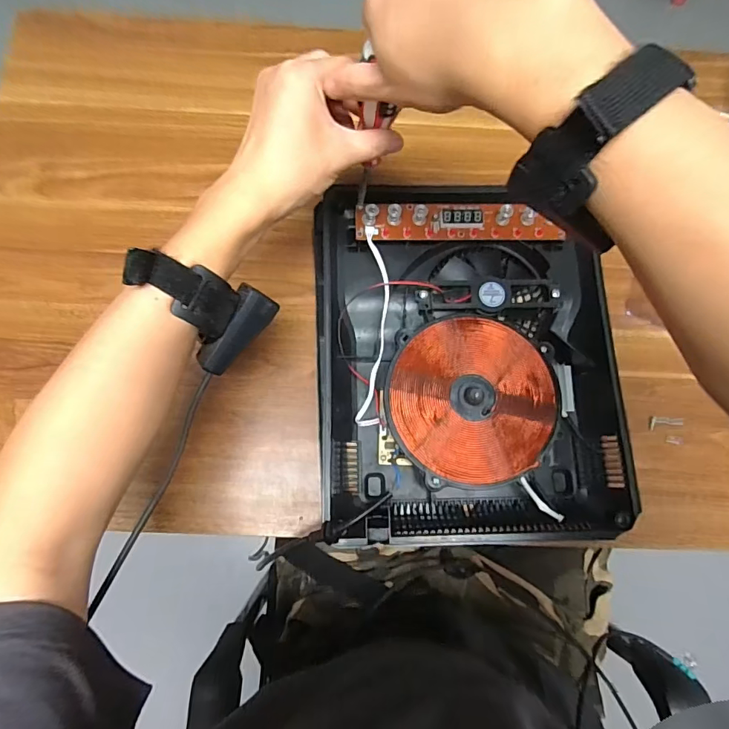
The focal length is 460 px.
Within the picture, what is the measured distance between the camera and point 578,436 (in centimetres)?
44.4

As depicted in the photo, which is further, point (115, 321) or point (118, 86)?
point (118, 86)

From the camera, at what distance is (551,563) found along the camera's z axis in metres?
0.609

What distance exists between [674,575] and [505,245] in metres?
0.488

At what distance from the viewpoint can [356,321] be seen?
466mm

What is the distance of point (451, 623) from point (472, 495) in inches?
6.88

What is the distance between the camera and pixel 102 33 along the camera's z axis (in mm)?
559

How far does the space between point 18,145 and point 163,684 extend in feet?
2.150

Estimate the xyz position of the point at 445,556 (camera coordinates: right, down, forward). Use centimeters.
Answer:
(10.4, 24.4, 58.5)

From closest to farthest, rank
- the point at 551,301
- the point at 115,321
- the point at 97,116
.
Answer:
1. the point at 115,321
2. the point at 551,301
3. the point at 97,116

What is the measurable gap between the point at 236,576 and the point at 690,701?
1.862 ft

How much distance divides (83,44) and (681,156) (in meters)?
0.670

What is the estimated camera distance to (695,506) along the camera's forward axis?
457mm

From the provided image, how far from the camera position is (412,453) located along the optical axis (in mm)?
405

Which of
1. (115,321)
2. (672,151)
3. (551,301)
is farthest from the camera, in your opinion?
(551,301)

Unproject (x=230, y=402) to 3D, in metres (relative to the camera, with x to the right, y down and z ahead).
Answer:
(-0.135, 0.038, 0.462)

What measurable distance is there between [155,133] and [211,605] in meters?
0.614

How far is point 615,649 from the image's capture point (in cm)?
60.3

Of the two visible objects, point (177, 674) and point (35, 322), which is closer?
point (35, 322)

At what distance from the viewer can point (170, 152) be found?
1.769 ft

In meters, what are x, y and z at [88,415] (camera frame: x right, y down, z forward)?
(-0.155, 0.029, 0.259)

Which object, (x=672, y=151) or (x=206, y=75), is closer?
(x=672, y=151)

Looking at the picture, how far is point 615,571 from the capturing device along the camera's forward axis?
660 millimetres
